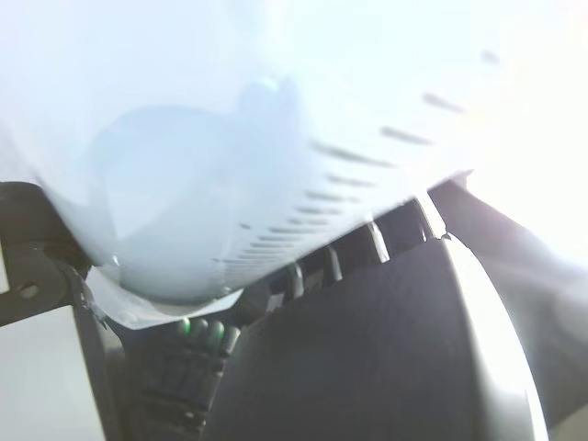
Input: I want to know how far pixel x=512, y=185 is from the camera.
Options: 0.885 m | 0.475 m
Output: 0.475 m
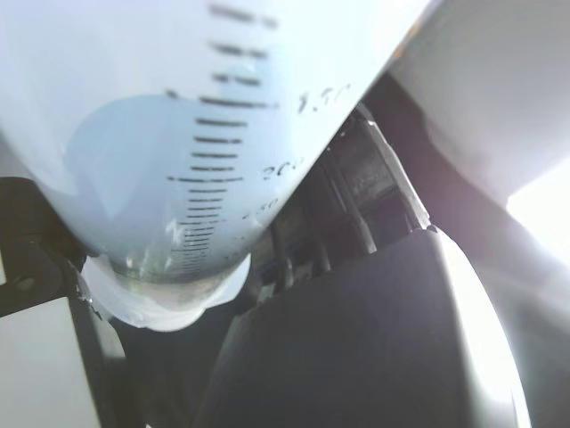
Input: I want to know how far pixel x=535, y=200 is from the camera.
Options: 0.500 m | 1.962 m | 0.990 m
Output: 0.500 m
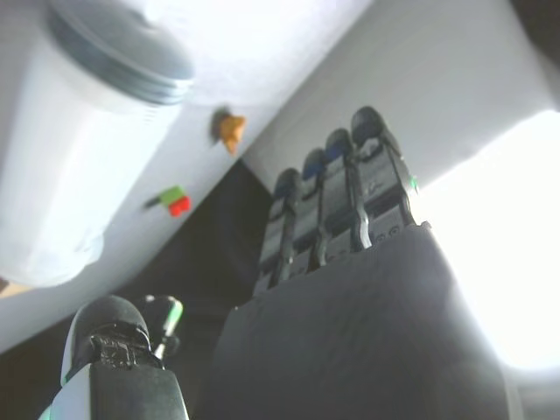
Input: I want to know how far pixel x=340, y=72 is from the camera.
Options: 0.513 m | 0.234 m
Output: 0.513 m
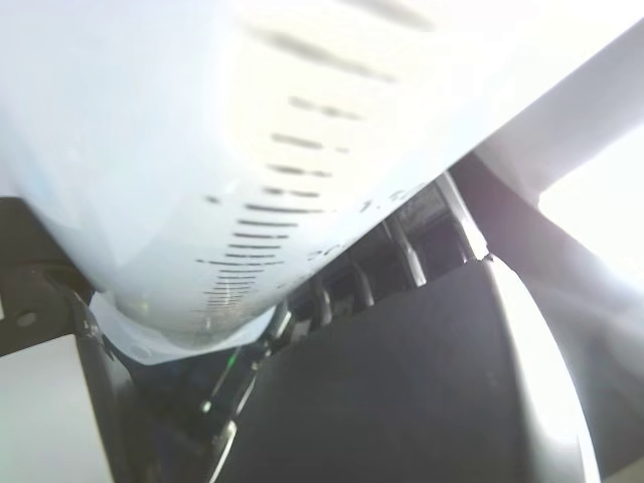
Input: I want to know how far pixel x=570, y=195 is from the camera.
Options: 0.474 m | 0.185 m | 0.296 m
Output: 0.474 m
